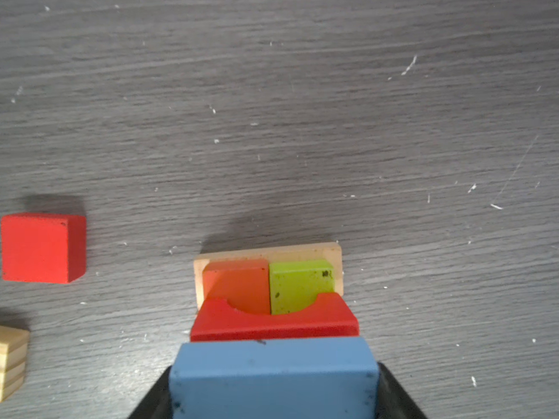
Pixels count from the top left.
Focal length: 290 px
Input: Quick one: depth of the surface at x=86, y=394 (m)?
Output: 0.162 m
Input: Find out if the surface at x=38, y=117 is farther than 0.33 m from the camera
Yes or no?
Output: No
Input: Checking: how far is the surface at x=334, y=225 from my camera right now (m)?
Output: 0.156 m
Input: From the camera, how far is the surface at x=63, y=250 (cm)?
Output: 13.9 cm
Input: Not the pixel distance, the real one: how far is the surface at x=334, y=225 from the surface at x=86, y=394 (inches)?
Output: 6.5 in
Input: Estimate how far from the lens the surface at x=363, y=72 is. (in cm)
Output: 14.9 cm
